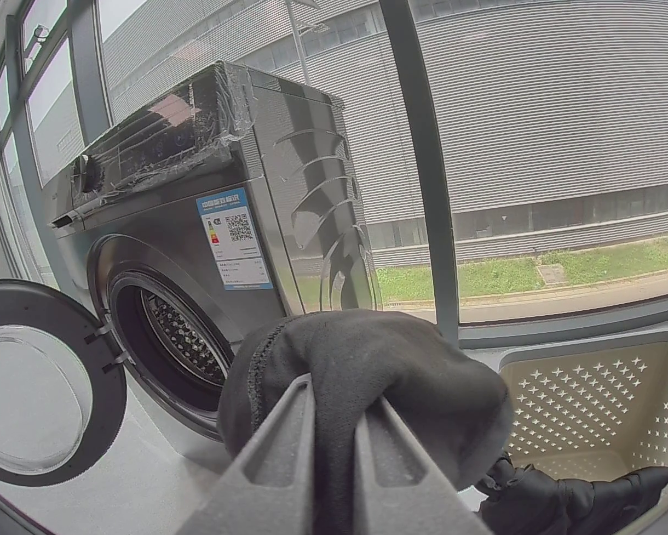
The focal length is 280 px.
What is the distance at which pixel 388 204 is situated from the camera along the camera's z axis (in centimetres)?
85.3

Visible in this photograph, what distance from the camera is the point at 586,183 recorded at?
644mm

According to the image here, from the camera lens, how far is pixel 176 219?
0.992ft

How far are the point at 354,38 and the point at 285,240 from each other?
2.421 feet

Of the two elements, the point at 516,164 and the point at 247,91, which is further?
the point at 516,164

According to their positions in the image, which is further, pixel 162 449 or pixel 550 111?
pixel 162 449

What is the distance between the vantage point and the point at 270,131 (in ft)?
0.95

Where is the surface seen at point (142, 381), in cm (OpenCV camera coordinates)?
(-44.7, 28.3, 58.2)

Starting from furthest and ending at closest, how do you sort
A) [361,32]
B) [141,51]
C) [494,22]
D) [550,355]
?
[141,51], [361,32], [494,22], [550,355]

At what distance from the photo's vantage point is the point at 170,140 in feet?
0.83

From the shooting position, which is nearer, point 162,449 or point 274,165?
point 274,165

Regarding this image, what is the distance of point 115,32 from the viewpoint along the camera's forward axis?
2.972ft

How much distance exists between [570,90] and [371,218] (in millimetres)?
714

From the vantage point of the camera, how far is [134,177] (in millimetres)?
288

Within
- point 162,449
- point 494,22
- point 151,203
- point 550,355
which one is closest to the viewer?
point 151,203

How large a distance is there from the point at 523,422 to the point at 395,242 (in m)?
0.60

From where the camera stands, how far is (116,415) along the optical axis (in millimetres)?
520

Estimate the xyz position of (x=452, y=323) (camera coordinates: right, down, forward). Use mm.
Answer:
(361, 176, 839)

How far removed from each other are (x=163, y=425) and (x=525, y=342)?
1.13m

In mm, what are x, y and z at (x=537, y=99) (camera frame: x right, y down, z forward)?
(566, -439, 592)

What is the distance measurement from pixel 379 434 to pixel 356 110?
33.79 inches

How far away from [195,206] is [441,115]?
0.72 meters

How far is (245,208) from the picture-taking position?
0.875 feet
